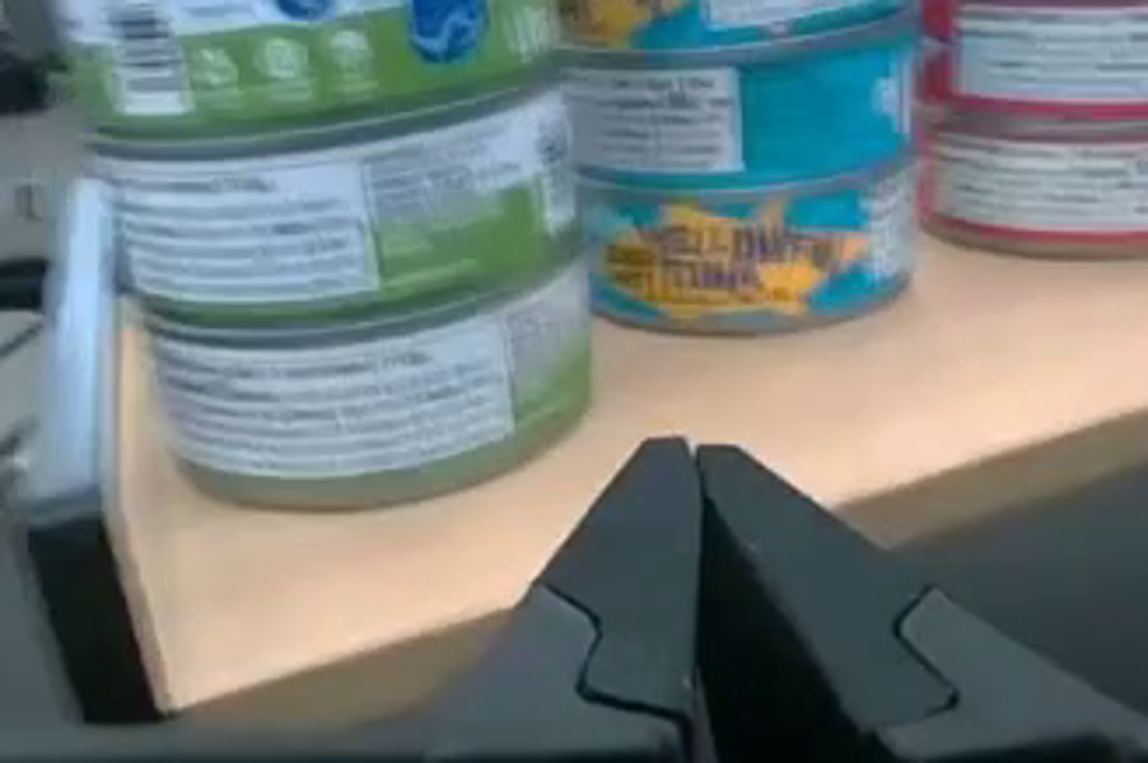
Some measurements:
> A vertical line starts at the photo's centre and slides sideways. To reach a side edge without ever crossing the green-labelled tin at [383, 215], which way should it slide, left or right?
Right.
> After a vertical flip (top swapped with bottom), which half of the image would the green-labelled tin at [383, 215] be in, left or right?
Left.
